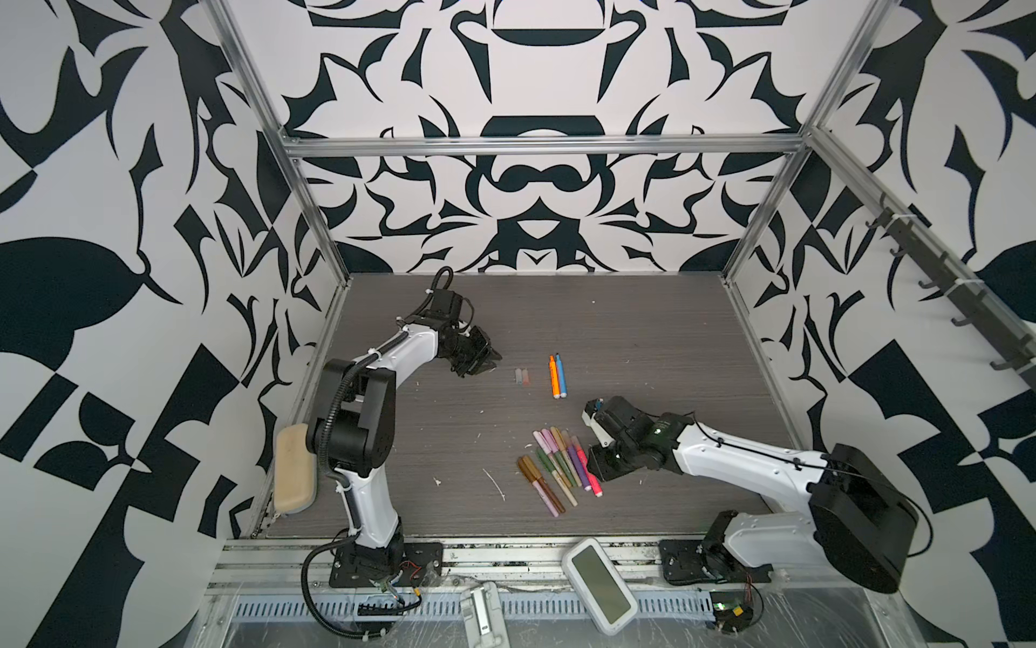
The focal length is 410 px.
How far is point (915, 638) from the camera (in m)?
0.694
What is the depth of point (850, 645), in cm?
67.9
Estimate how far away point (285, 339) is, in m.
0.995
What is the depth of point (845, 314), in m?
0.842
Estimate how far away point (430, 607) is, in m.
0.712
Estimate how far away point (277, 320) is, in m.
0.959
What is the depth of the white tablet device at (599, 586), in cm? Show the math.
Edges: (579, 600), (619, 572)
True span: about 8.0 cm
Span in pixels = sqrt((619 - 579)^2 + (600 - 572)^2) = 49 px
Depth = focal length * true span / span in pixels = 410 * 8.0 / 49 = 66.9 cm
